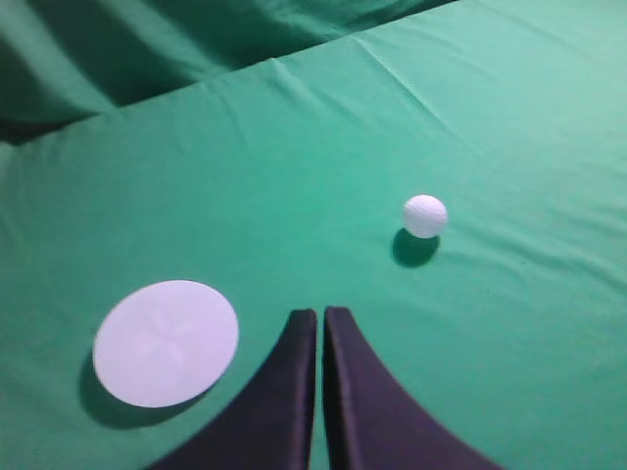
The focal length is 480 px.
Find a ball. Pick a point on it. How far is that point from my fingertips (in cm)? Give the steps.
Where the fingertips would meet: at (322, 345), depth ≈ 12.0 cm
Ball: at (425, 215), depth ≈ 42.7 cm
Ahead = object depth − fingertip depth = 42.7 − 12.0 = 30.7 cm
Right of the fingertips ≈ 9.7 cm
Down from the fingertips ≈ -3.4 cm
Total distance = √(ahead² + right² + down²) = √(30.7² + 9.7² + (-3.4)²) = 32.4 cm
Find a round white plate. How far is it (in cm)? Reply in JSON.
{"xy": [167, 342], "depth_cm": 40.8}
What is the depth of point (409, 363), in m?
0.374
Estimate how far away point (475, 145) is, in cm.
53.6
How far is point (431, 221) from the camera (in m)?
0.428
